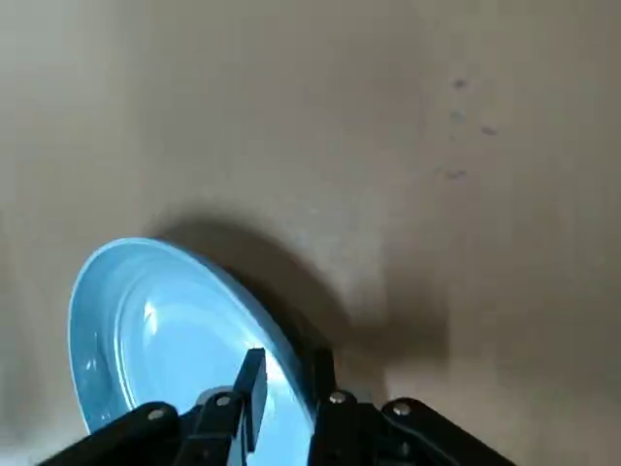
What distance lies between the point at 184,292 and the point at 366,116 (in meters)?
0.120

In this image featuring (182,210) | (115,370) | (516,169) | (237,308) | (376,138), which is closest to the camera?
(516,169)

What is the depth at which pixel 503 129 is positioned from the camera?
11.4cm

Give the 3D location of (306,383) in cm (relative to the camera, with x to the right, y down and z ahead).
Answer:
(-0.2, 5.6, 14.1)

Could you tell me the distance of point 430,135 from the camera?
0.412 ft

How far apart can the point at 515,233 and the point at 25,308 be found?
0.375m

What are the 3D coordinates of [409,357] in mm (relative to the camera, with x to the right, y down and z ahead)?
(37, 47, 142)

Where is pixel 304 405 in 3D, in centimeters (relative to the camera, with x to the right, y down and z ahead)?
(-0.3, 6.2, 13.5)

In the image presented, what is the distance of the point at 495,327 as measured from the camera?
0.125 m

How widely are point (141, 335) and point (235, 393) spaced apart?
0.424 feet

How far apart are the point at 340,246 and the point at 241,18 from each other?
0.104 m

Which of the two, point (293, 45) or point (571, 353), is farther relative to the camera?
point (293, 45)

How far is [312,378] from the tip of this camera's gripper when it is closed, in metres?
0.029

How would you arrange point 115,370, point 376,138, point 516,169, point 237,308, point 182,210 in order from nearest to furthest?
point 516,169, point 376,138, point 237,308, point 182,210, point 115,370

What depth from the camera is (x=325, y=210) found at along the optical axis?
15.1cm

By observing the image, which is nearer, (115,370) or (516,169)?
(516,169)

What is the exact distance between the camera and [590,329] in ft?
0.364

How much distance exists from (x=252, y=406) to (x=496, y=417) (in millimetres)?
83

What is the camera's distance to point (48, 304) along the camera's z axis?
296 millimetres

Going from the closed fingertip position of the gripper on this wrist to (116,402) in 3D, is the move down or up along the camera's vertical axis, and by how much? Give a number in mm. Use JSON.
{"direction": "down", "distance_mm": 48}

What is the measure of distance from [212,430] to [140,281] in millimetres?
127

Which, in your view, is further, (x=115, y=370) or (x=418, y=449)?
(x=115, y=370)

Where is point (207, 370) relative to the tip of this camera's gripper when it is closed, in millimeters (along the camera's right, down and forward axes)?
(-45, 15, 36)

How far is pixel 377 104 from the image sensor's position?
0.436ft

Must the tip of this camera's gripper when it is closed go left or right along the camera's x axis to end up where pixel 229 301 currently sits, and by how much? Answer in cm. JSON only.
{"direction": "left", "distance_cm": 2.9}

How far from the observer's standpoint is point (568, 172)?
0.352ft

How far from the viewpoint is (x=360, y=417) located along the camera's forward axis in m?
0.102
